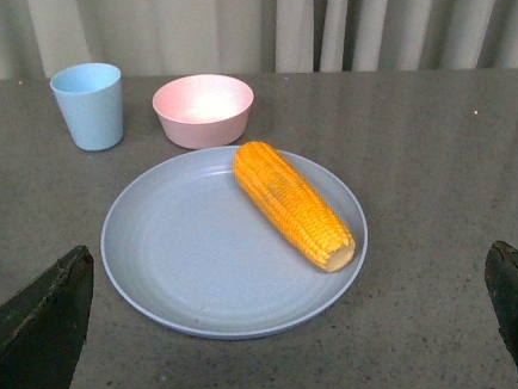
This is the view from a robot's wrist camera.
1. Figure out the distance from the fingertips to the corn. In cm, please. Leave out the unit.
31.8
